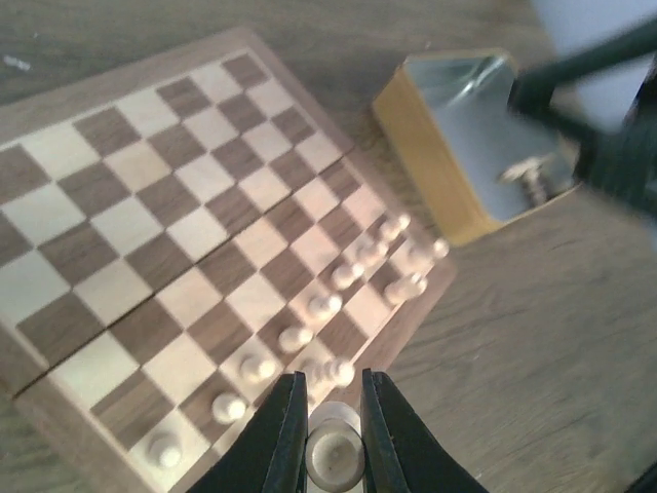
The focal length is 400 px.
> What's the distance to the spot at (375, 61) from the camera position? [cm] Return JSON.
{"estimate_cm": 44.5}
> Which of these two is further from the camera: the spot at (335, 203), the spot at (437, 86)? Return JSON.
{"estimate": "spot at (437, 86)"}
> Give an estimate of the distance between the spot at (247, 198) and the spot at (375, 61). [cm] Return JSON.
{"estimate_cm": 25.7}
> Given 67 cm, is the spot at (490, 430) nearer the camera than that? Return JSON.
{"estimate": true}
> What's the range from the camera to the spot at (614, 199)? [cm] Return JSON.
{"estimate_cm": 11.0}
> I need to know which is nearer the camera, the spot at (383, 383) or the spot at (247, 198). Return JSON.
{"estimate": "spot at (383, 383)"}
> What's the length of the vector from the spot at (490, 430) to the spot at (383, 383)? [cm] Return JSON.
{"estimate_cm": 31.9}
